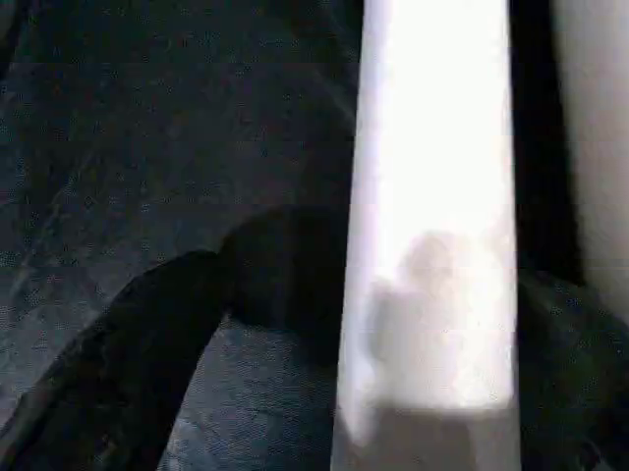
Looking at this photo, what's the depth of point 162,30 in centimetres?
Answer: 14.0
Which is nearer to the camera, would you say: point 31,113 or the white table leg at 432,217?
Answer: white table leg at 432,217
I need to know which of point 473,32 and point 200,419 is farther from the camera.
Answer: point 200,419
